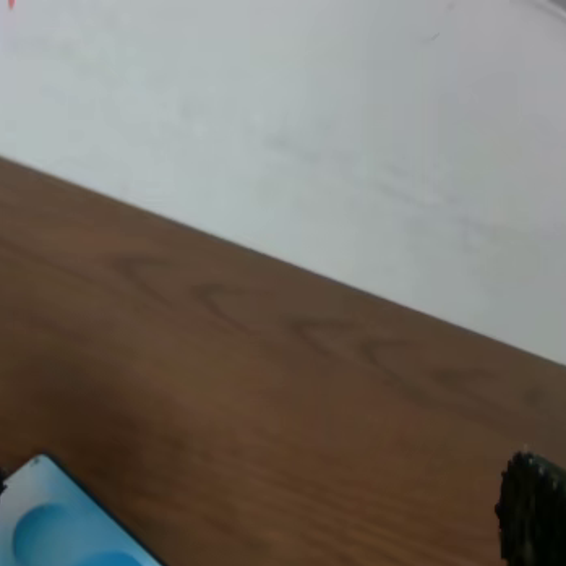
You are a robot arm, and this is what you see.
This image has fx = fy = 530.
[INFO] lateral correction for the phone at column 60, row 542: left
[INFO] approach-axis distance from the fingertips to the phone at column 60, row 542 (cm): 16.0
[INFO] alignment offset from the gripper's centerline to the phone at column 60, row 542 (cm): left: 12.4 and down: 21.9
